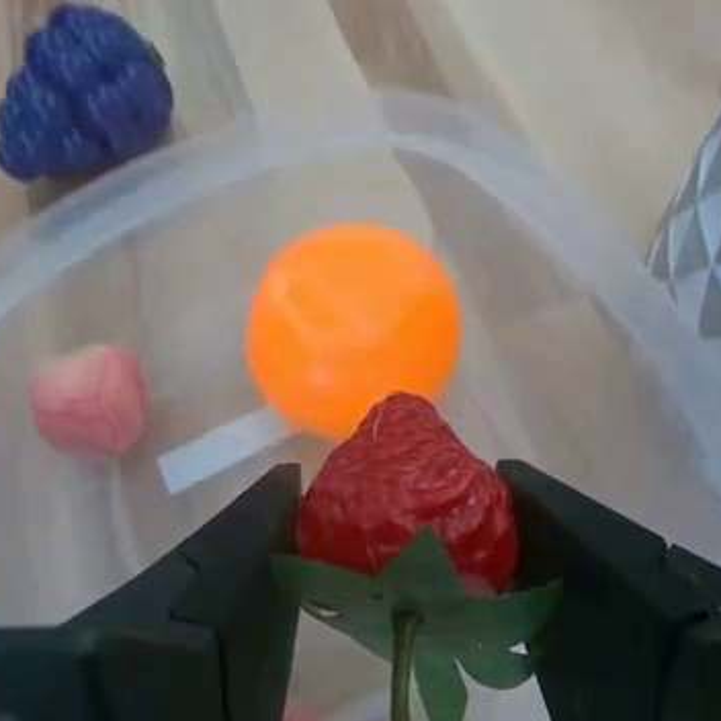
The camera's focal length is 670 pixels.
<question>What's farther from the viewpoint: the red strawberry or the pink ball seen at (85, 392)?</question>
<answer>The pink ball, by depth.</answer>
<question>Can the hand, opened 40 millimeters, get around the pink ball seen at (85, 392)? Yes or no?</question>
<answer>Yes</answer>
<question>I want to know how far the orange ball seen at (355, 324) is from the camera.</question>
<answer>Roughly 147 millimeters from the viewpoint.</answer>
